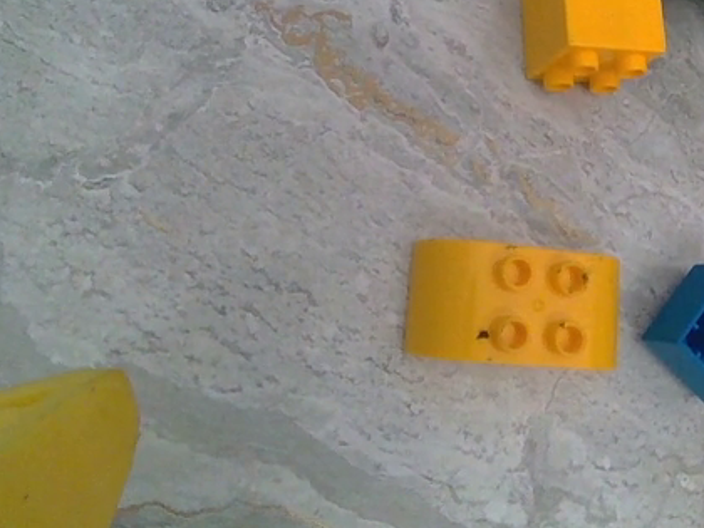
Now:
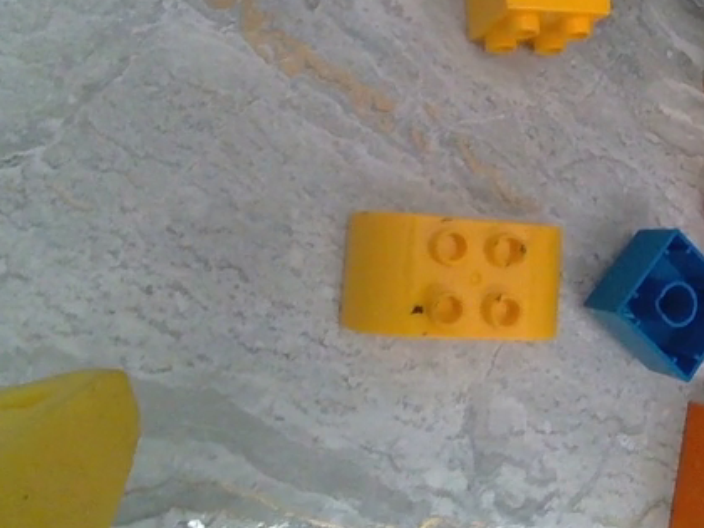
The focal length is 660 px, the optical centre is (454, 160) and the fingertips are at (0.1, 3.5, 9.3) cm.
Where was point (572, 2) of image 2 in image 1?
[630, 40]
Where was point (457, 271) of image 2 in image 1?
[521, 296]
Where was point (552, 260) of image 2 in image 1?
[613, 290]
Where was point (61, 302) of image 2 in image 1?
[140, 319]
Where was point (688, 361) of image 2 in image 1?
out of view
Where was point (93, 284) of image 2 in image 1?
[170, 303]
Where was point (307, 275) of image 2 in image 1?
[373, 301]
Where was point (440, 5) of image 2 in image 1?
[499, 46]
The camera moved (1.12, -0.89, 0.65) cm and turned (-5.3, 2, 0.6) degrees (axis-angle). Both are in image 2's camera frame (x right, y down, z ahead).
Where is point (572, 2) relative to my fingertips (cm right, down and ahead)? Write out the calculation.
Match in image 1: (630, 40)
Lens distortion: small
Without the rotation = (630, 40) rotated by (5.3, -2, -0.6) degrees = (607, -25)
Parallax in x = 607 - 572 = 35 px
Pixels from centre = 607 - 454 = 153 px
Depth = (focal length * move right - pixels from centre * move ahead) / parallax = (660 * 1.12 - 153 * 0.65) / 35 = (739.2 - 99.45) / 35 = 639.75 / 35 = 18.3 cm
Right of the camera = (x - centre x) * depth / focal length = (572 - 454) * 18.3 / 660 = 3.3 cm
Down from the camera = (y - centre y) * depth / focal length = (2 - 160) * 18.3 / 660 = -4.4 cm
From the fingertips = (right, down, depth) - fingertips = (3.3, -4.4, 18.3) - (0.1, 3.5, 9.3) = (3.2, -7.9, 9.0) cm
Is that point where the fingertips would close? no
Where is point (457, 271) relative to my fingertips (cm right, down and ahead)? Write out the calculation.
Match in image 1: (521, 296)
Lens distortion: small
Without the rotation = (521, 296) rotated by (5.3, -2, -0.6) degrees = (498, 232)
Parallax in x = 498 - 457 = 41 px
Pixels from centre = 498 - 454 = 44 px
Depth = (focal length * move right - pixels from centre * move ahead) / parallax = (660 * 1.12 - 44 * 0.65) / 41 = (739.2 - 28.6) / 41 = 710.6 / 41 = 17.3 cm
Right of the camera = (x - centre x) * depth / focal length = (457 - 454) * 17.3 / 660 = 0.1 cm
Down from the camera = (y - centre y) * depth / focal length = (271 - 160) * 17.3 / 660 = 2.9 cm
From the fingertips = (right, down, depth) - fingertips = (0.1, 2.9, 17.3) - (0.1, 3.5, 9.3) = (0.0, -0.6, 8.0) cm
Is that point where the fingertips would close? no
